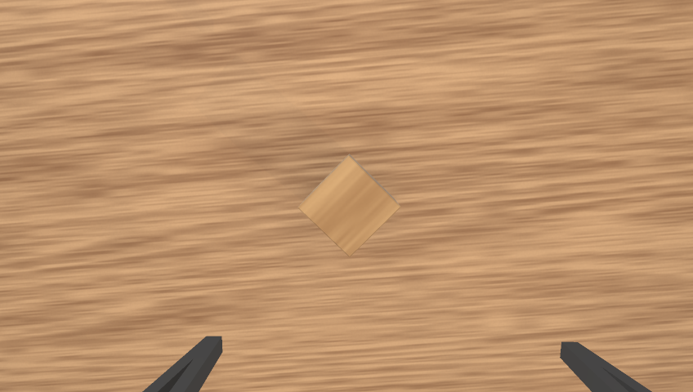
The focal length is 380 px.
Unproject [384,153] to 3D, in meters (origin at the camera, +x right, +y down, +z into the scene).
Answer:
(0.015, -0.016, 0.147)

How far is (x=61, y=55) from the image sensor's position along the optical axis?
143mm

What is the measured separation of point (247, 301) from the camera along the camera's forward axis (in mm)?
156

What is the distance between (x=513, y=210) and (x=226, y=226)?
0.114m

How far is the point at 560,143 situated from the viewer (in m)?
0.146

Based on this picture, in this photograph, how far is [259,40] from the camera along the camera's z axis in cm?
14.2

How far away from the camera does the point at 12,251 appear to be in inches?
6.07

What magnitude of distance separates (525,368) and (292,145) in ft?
0.438

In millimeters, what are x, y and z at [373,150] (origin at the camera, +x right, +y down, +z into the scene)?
(11, -18, 147)

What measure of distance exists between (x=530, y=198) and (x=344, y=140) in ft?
0.252

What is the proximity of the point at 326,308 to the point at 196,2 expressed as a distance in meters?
0.129

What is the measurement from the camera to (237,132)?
5.77 inches

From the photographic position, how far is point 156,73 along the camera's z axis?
0.144 meters

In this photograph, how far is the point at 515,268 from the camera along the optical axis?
0.500 ft

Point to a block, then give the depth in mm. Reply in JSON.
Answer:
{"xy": [349, 206], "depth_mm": 125}
